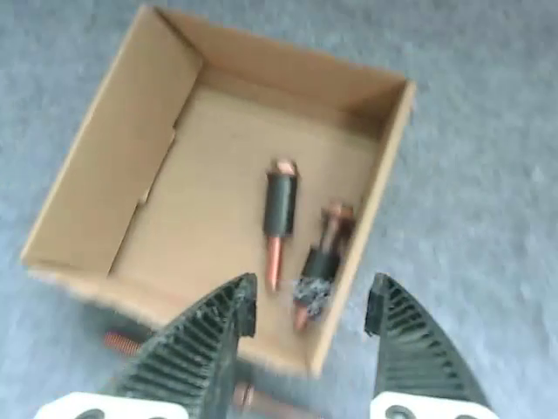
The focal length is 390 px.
straight-line distance the spot at pixel (53,150) to the cardboard box at pixel (104,175):
7.2 cm
true distance the spot at pixel (71,209) to the spot at pixel (60,264):
3.0 cm
closer one (the cardboard box at pixel (104,175), the spot at pixel (53,150)):
The cardboard box at pixel (104,175)
camera-to-spot at pixel (500,26) distance:
24.8 cm
Euclidean the spot at pixel (540,138)–the spot at pixel (534,208):
4.3 cm
the spot at pixel (535,269) depth:
22.0 cm
the spot at pixel (71,209) depth:
20.3 cm
